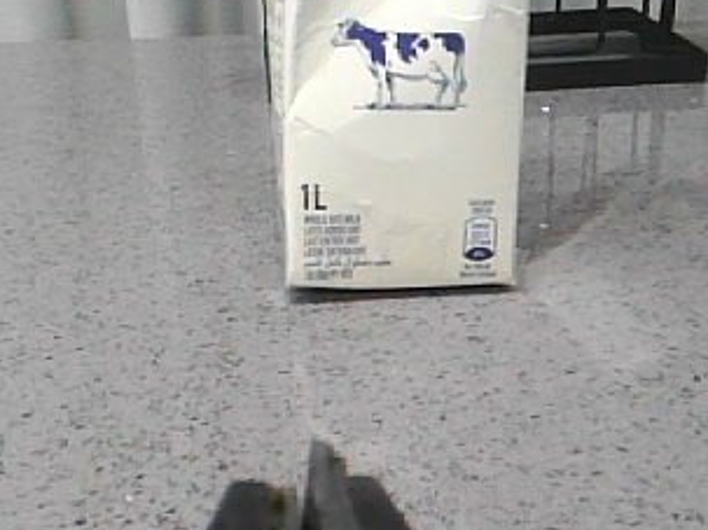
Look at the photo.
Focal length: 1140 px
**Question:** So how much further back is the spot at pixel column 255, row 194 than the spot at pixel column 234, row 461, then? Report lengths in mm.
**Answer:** 184 mm.

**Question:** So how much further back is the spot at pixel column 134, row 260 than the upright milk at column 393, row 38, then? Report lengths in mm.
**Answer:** 72 mm.

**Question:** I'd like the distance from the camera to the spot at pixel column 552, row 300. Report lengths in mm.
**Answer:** Looks like 361 mm.

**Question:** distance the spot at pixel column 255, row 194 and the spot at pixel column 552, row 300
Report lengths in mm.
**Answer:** It comes to 150 mm.

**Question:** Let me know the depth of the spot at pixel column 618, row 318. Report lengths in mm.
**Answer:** It's about 347 mm away.

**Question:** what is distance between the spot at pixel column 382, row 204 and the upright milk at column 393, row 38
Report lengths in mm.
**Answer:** About 50 mm, straight-line.

